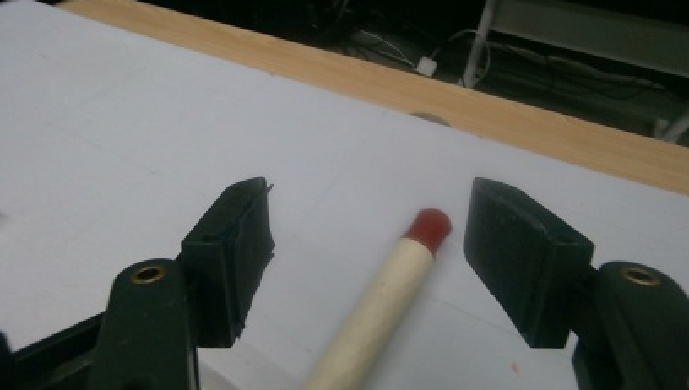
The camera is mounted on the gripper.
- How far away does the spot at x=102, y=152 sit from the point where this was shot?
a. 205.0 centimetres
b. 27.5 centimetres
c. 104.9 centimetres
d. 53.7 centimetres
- b
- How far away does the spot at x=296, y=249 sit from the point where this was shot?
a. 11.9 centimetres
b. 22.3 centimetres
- b
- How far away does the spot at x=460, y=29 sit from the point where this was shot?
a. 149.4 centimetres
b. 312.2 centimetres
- a
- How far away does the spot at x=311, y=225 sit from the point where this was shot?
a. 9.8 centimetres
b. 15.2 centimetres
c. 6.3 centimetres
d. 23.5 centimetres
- d
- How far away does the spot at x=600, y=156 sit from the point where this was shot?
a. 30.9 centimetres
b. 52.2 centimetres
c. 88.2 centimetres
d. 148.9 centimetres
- a
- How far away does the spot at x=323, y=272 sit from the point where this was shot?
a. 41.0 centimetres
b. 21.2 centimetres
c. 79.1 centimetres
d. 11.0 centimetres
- b
